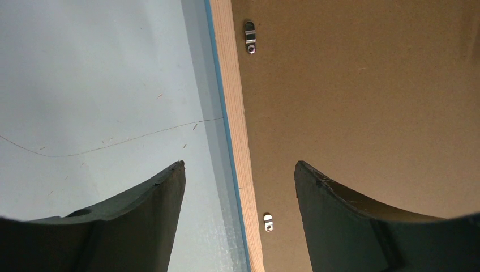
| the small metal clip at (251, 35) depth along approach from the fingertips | 9.7 centimetres |
